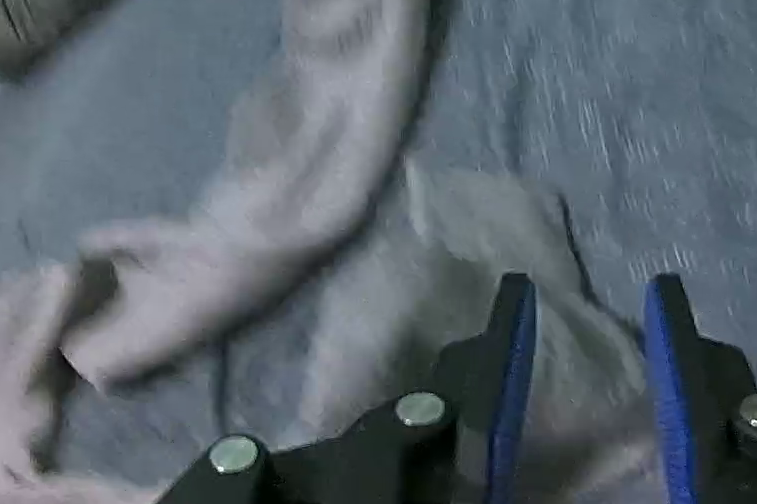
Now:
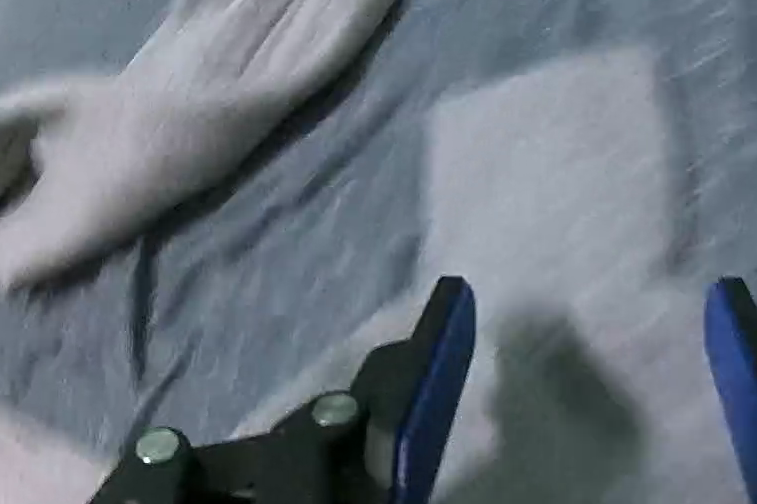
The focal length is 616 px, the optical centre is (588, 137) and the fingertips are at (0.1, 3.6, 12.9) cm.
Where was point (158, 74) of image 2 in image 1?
[220, 224]
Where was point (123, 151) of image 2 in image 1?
[201, 280]
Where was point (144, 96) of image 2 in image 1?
[213, 240]
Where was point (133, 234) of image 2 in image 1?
[209, 341]
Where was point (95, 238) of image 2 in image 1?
[180, 344]
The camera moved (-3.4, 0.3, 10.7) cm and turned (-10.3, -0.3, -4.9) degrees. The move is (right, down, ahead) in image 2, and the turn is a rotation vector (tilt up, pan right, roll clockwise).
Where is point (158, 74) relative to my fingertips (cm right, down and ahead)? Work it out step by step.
Same point in image 1: (220, 224)
Lens distortion: too large to triangulate
Depth by eye ~ 23.5 cm
Right of the camera ~ -20.1 cm
Down from the camera ~ -3.0 cm
Offset = (right, down, depth) - fingertips = (-20.1, -3.0, 23.5) - (0.1, 3.6, 12.9) = (-20.2, -6.6, 10.6) cm
Is that point where the fingertips would close? no
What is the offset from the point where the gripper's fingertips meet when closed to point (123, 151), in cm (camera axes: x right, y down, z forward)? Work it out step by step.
Same point in image 1: (201, 280)
Lens distortion: too large to triangulate
Depth by eye ~ 19.7 cm
Right of the camera ~ -18.9 cm
Down from the camera ~ 0.6 cm
Offset = (right, down, depth) - fingertips = (-18.9, 0.6, 19.7) - (0.1, 3.6, 12.9) = (-19.0, -3.0, 6.8) cm
Is that point where the fingertips would close? no
